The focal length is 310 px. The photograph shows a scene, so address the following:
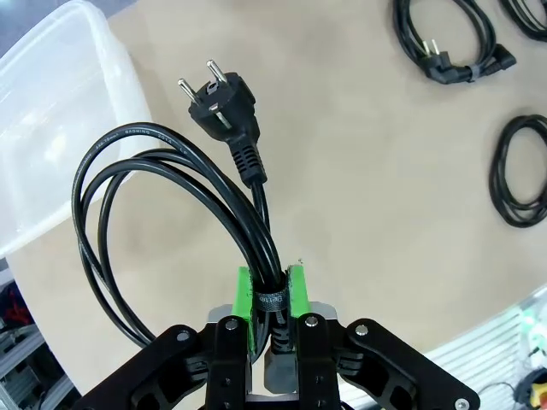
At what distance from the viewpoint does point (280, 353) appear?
143mm

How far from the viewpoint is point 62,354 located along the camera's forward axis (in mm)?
419

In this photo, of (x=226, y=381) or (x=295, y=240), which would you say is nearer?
(x=226, y=381)

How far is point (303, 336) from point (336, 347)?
1.3cm

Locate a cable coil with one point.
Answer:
[252, 236]

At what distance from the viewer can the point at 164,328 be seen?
0.394 meters

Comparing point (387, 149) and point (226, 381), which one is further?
point (387, 149)

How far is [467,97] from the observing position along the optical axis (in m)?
0.322

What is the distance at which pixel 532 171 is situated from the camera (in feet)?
1.081

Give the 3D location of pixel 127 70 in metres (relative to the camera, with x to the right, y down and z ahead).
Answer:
(-0.165, -0.159, 0.302)

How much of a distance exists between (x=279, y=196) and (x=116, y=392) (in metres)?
0.297

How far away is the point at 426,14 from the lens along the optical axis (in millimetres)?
307

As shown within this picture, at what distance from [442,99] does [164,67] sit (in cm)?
34.3

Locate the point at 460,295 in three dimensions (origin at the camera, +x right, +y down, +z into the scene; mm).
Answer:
(260, 119, 365)

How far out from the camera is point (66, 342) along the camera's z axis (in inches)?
16.30

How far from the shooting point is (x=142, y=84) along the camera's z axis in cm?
34.0

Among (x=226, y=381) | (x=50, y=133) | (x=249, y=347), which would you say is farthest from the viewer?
(x=50, y=133)

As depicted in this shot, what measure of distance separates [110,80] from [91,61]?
162 millimetres
